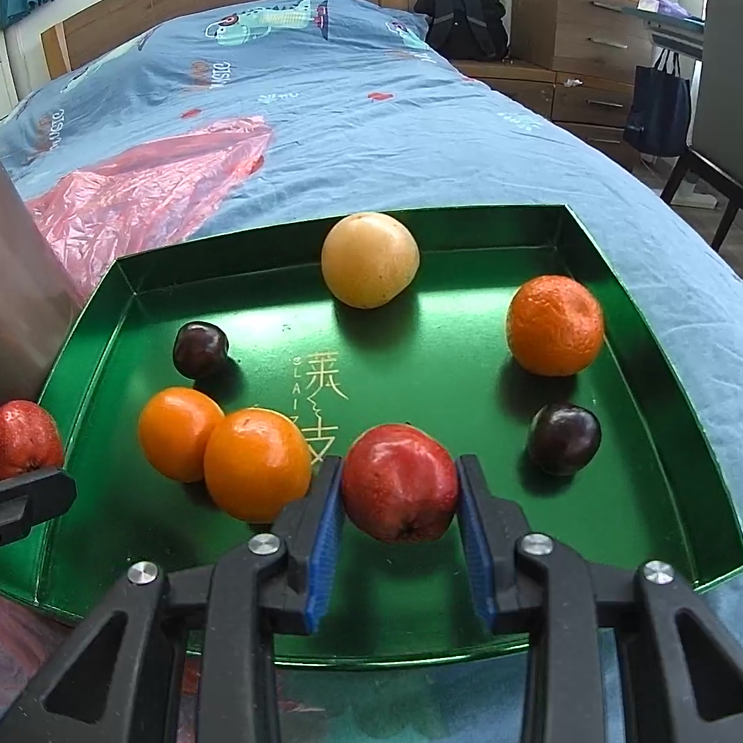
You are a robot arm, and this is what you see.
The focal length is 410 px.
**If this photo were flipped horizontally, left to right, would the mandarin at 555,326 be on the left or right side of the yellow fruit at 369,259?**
left

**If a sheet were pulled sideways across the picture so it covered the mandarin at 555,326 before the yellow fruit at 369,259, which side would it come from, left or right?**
right

